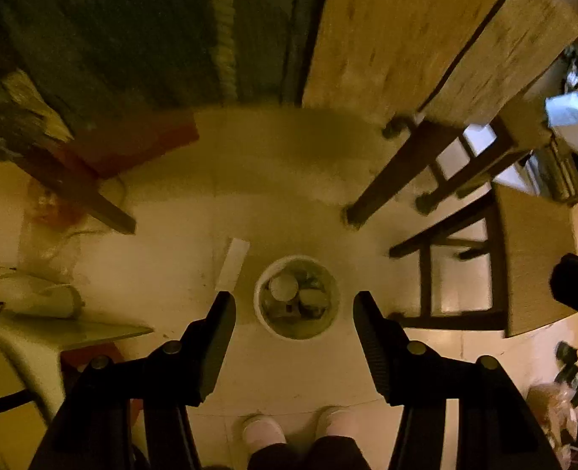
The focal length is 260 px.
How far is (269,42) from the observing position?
0.478 feet

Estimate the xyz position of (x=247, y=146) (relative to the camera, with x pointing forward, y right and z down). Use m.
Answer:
(0.717, -0.120, -0.255)

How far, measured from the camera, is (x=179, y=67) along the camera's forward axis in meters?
0.152

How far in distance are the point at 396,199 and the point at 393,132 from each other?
233mm

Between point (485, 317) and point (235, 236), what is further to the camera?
point (235, 236)

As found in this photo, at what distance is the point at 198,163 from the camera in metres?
0.684

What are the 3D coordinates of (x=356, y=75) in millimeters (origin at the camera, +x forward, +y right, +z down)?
(182, 56, -133)

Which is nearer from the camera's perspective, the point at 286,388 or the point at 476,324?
the point at 476,324

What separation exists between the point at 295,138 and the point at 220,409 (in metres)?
0.786

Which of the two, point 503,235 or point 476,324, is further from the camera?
point 476,324

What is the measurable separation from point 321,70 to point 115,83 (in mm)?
167

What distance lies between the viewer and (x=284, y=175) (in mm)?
708

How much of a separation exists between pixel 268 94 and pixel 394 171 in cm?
32.4

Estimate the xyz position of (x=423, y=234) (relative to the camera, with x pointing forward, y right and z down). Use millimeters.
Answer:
(541, 306, 0)

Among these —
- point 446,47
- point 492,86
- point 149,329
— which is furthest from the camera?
point 149,329

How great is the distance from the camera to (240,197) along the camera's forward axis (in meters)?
0.676

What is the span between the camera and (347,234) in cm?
69.3

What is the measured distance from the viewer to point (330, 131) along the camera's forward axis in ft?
2.525

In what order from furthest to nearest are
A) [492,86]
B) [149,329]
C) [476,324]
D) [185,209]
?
[185,209] > [149,329] > [476,324] > [492,86]

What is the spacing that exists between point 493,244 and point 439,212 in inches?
19.18

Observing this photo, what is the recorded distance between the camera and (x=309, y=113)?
2.549 ft

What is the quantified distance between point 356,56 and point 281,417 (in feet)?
2.383

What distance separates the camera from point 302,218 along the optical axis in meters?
0.685
